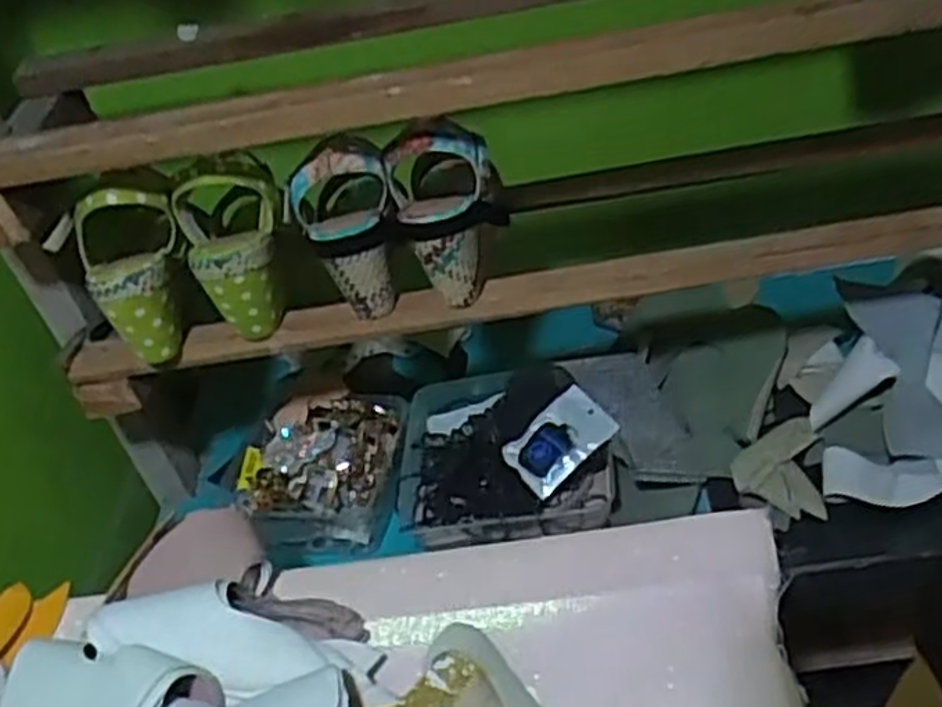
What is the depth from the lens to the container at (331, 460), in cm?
92.1
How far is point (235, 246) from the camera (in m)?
0.701
